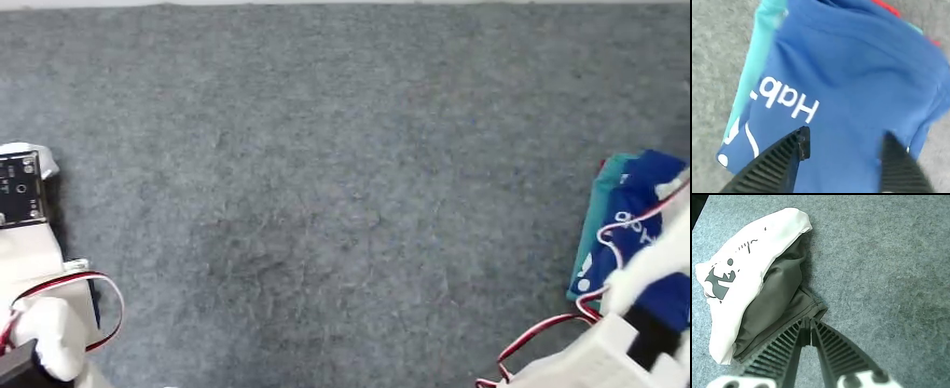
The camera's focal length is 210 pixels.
Of the point at 828,108 and the point at 712,189, the more distant from the viewpoint is the point at 712,189.
Of the point at 838,66 and the point at 706,170, the more distant from the viewpoint is the point at 706,170.
From the lens, the point at 714,53 is about 19 centimeters away.
The point at 854,76 lies at roughly 18 centimeters from the camera.
Measured point to point, the point at 839,42 and the point at 838,66 are 2 centimeters apart.
The range from the camera to the point at 839,42 is 17 centimeters.
